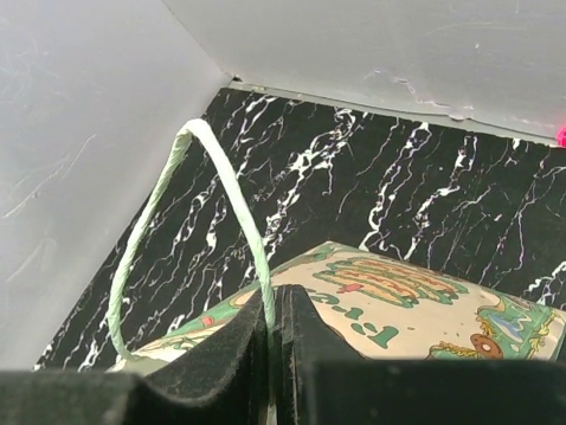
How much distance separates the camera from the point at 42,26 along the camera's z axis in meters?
0.60

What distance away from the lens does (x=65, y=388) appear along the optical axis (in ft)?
0.11

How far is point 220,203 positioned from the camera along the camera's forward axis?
0.64 meters

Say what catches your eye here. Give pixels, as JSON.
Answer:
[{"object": "pale cord handle", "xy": [130, 251]}]

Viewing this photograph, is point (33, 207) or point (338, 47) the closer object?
point (338, 47)

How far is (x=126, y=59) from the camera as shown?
0.69 meters

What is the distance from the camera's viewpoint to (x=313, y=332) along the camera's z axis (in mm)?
98

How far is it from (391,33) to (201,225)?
1.106ft

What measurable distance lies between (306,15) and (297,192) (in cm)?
20.3

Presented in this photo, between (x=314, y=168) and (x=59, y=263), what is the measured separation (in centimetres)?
40.7

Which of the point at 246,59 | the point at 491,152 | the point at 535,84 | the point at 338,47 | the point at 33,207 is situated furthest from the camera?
the point at 246,59

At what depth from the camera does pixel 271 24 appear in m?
0.59

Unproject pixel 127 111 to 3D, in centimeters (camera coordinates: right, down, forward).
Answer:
(-23.0, -14.8, 70.8)

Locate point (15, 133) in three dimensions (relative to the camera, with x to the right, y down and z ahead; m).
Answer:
(-0.341, -0.101, 0.613)

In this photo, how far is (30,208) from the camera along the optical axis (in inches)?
25.55

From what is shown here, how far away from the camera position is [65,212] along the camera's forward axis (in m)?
0.68

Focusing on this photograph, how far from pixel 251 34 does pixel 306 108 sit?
0.12m

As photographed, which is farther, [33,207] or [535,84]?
[33,207]
